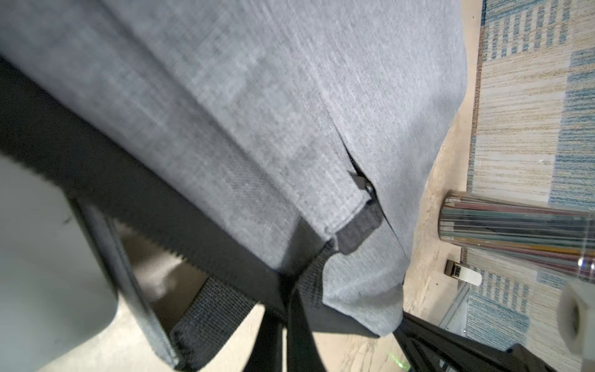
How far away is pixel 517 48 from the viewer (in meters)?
0.41

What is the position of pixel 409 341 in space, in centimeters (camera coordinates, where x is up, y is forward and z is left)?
(-13.2, 18.3, -10.5)

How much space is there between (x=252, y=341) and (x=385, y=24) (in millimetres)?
210

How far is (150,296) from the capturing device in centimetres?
10.3

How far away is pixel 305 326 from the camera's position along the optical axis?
0.228ft

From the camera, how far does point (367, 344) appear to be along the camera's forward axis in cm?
24.3

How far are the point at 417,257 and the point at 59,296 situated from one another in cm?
36.1

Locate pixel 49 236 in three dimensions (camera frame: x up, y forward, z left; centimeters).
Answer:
(-1.8, 7.3, 8.5)

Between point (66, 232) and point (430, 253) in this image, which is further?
point (430, 253)

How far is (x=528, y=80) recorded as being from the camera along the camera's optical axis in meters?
0.40

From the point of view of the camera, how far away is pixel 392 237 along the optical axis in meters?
0.18

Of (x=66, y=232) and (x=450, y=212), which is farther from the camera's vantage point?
(x=450, y=212)

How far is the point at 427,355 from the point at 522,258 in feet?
0.75

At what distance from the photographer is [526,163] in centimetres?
41.6

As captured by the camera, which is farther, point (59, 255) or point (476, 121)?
point (476, 121)

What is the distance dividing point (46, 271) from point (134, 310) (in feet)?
0.12

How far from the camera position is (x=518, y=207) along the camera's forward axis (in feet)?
0.95

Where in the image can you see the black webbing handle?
(310, 276)
